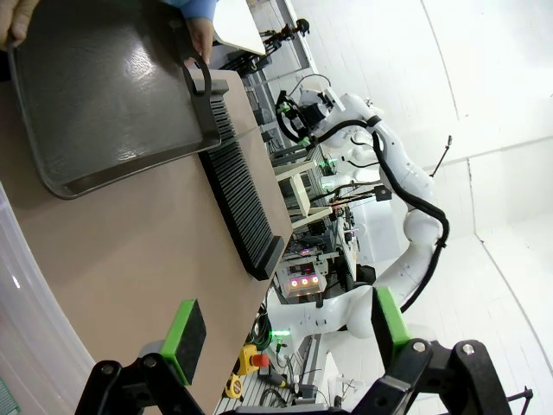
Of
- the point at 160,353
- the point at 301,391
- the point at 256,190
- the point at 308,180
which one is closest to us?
the point at 160,353

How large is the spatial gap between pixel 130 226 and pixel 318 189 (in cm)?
214.2

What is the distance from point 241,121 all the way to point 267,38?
1.530m

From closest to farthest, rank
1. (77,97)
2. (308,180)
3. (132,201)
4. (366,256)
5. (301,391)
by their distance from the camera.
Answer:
(77,97) < (132,201) < (301,391) < (308,180) < (366,256)

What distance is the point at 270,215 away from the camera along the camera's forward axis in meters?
0.955

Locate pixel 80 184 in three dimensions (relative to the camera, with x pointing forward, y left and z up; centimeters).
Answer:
(33.0, 23.8, 3.3)

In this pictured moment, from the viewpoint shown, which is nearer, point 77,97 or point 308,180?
point 77,97

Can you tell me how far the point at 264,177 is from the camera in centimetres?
99.2

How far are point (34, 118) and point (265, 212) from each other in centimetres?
69.6

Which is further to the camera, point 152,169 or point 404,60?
point 404,60

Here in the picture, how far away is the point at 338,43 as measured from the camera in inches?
146.51

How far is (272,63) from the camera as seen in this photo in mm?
3742

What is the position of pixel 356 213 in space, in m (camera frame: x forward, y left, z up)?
(2.802, -0.731, -0.017)

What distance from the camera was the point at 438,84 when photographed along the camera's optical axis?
11.880ft

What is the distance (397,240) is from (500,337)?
5.855 feet

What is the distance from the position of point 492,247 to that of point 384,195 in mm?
2893

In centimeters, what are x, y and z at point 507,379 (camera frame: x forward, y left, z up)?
(213.7, -226.0, -163.1)

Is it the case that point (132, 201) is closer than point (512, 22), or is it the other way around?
point (132, 201)

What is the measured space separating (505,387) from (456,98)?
360.9cm

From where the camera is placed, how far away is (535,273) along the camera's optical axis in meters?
3.045

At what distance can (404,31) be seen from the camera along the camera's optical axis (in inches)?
135.42

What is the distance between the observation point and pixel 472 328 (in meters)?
2.889

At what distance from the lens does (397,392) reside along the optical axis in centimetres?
7.4
